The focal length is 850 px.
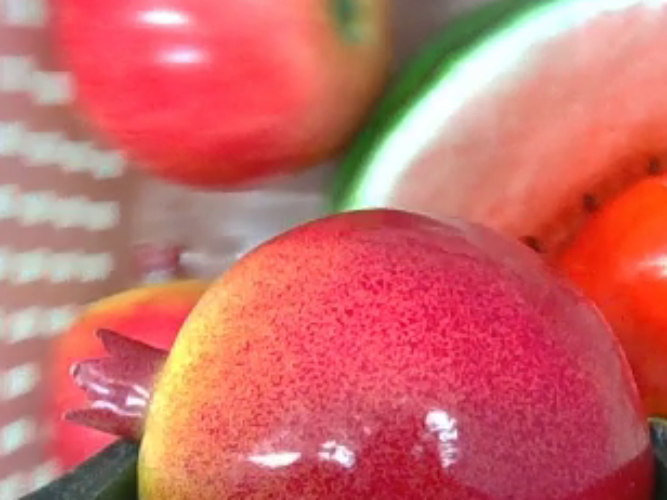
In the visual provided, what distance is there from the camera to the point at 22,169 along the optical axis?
0.702ft

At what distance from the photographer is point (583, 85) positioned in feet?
0.641

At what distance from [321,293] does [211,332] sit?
0.016 meters

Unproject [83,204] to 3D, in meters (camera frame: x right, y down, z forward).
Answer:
(-0.067, -0.012, 0.240)

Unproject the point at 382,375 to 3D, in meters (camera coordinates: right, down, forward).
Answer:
(0.006, 0.015, 0.098)

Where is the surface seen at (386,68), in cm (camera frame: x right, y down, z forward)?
(1.4, -4.4, 21.7)

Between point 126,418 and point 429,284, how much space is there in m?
0.053

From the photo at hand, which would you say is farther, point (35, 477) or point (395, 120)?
point (35, 477)

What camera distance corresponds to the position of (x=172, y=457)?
0.346 ft

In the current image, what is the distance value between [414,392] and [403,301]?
0.012m

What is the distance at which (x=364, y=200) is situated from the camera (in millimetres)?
200

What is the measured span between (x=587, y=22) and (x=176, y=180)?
0.341 feet

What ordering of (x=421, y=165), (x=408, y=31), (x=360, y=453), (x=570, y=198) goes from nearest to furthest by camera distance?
(x=360, y=453)
(x=421, y=165)
(x=570, y=198)
(x=408, y=31)

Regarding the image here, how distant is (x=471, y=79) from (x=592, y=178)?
0.046 metres

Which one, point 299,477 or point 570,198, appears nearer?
point 299,477

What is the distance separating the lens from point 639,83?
20.0 centimetres

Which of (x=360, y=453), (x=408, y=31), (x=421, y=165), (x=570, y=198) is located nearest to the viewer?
(x=360, y=453)

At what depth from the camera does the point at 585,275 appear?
0.656 ft

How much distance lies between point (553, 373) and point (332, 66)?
0.111m

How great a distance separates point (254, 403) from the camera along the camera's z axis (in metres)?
0.101

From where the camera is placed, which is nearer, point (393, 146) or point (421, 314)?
point (421, 314)

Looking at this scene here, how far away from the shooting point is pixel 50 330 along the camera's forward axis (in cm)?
23.1

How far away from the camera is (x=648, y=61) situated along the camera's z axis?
0.648 ft
